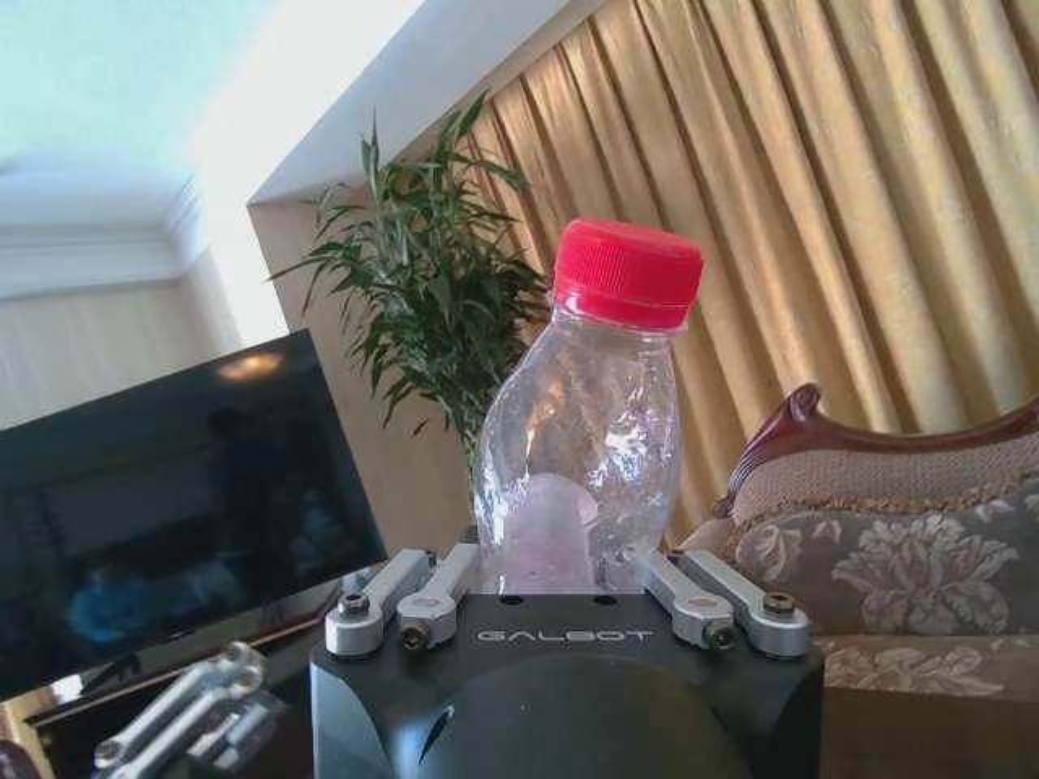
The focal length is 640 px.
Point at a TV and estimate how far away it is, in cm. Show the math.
Pixel: (179, 502)
Edges: (112, 395), (194, 629)
Size in pixels = sqrt((194 - 112)**2 + (629 - 395)**2) = 248 px
Actual size ~ 89.6 cm
Distance from the camera = focal length * actual size / size in pixels = 640 * 89.6 / 248 = 231.2 cm
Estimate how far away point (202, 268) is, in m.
3.02
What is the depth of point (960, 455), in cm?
136.7
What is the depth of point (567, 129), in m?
2.47
